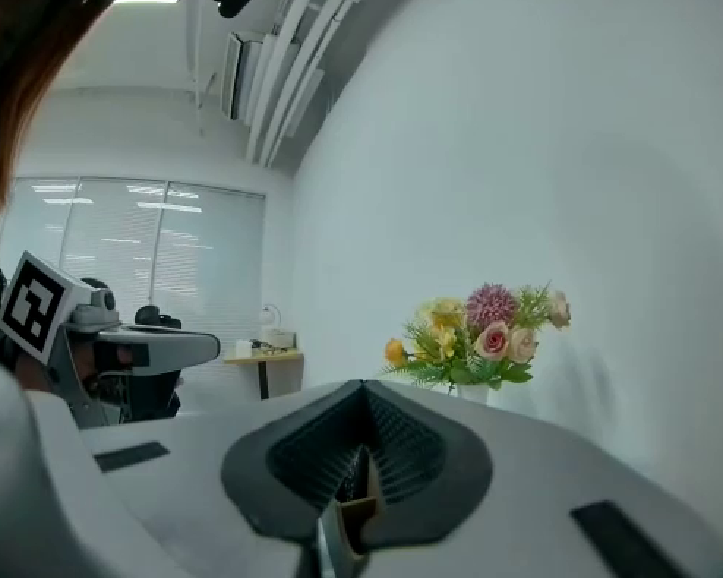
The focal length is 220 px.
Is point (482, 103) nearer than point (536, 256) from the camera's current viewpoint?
No

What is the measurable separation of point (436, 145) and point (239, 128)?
104.04 inches

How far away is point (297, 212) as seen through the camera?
6.839 ft

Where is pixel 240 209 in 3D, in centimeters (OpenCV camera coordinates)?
(-127.6, -80.7, 206.2)

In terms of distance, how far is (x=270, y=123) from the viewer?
1.656m

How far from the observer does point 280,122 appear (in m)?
1.598

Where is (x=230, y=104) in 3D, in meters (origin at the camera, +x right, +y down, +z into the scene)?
(-1.191, -1.606, 1.406)

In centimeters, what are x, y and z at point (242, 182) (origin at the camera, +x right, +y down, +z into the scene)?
(-130.8, -113.3, 206.3)

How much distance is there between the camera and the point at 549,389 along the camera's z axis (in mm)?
349

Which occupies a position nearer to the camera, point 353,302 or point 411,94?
point 411,94

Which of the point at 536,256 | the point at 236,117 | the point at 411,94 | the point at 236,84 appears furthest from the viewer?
the point at 236,117

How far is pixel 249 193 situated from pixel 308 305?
1471 mm

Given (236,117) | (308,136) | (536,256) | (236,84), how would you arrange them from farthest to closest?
(308,136)
(236,117)
(236,84)
(536,256)

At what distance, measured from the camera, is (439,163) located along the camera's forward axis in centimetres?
58.4

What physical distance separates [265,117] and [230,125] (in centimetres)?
86.4

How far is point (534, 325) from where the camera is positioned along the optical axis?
21.3cm

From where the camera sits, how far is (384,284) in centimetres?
83.5

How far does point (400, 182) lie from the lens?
0.748m

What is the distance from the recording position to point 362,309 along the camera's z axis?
0.969 m

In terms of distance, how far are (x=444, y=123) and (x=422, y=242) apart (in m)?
0.392

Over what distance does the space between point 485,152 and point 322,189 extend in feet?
4.064

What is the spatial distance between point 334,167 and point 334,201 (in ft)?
0.847
